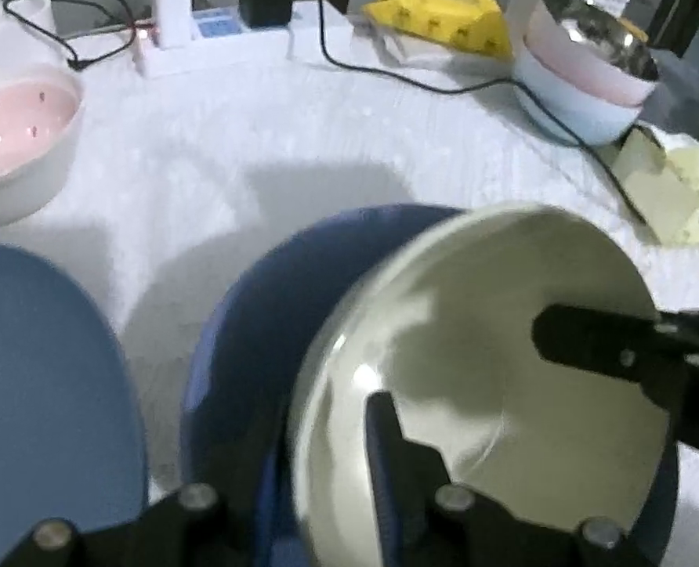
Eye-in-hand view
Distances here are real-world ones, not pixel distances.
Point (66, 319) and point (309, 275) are 10.7 cm apart.
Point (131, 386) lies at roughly 15.1 cm from the camera.
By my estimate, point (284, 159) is 30.2 cm from the camera.
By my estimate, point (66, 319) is 17.4 cm from the camera.
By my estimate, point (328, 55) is 35.3 cm from the camera.
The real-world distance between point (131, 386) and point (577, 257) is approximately 15.0 cm.
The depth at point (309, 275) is 15.9 cm.
